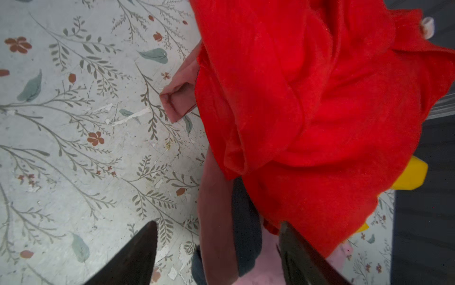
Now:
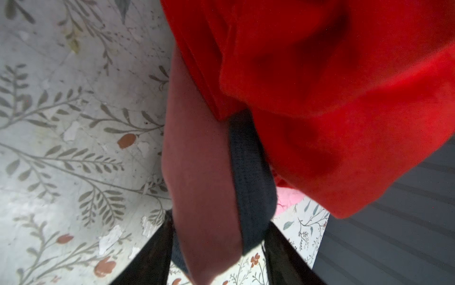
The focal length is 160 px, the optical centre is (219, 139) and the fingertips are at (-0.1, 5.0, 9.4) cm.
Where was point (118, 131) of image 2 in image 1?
[177, 186]
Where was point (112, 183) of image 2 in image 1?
[169, 216]
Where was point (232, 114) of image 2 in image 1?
[233, 178]
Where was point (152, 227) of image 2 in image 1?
[185, 254]
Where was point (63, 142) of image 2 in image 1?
[154, 188]
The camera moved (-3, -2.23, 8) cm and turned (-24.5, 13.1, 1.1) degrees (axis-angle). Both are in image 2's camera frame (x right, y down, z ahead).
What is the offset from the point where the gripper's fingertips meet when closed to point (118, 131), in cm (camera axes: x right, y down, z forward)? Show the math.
In image 1: (177, 186)
Lens distortion: small
Corrected for the turn = (177, 186) rotated by (24.5, -13.1, -1.1) degrees = (137, 118)
Disparity in x = 137 - 118 = 19 px
Pixels from centre = 137 - 219 = -82 px
Depth = (focal length * move right - pixels from centre * move ahead) / disparity = (160 * (-3) - (-82) * 8) / 19 = (-480 - (-656)) / 19 = 176 / 19 = 9.3 cm
Right of the camera = (x - centre x) * depth / focal length = (118 - 219) * 9.3 / 160 = -5.9 cm
Down from the camera = (y - centre y) * depth / focal length = (131 - 139) * 9.3 / 160 = -0.5 cm
From the fingertips = (right, down, depth) - fingertips = (-5.9, -0.5, 9.3) - (-0.1, 5.0, 9.4) = (-5.8, -5.5, -0.1) cm
Is that point where the fingertips would close? no
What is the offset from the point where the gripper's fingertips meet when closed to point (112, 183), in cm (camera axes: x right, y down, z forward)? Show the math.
In image 1: (169, 216)
Lens distortion: small, but non-square pixels can throw off triangulation
Estimated depth ~ 9.9 cm
Right of the camera = (x - centre x) * depth / focal length = (112 - 219) * 9.9 / 160 = -6.6 cm
Down from the camera = (y - centre y) * depth / focal length = (183 - 139) * 9.9 / 160 = 2.7 cm
From the fingertips = (right, down, depth) - fingertips = (-6.6, 2.7, 9.9) - (-0.1, 5.0, 9.4) = (-6.5, -2.3, 0.5) cm
Is that point where the fingertips would close? no
